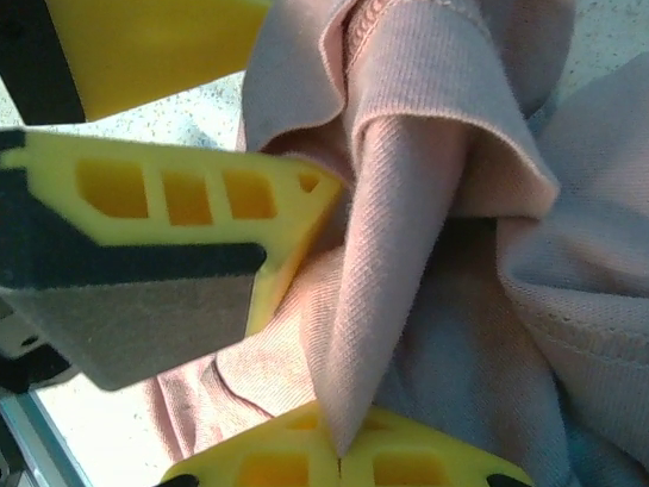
The image puts the surface at (261, 124) at a depth of 93 millimeters.
The surface at (14, 403) lies at roughly 338 millimeters from the camera.
The distance between the lens and the surface at (238, 330) is 91 millimeters.
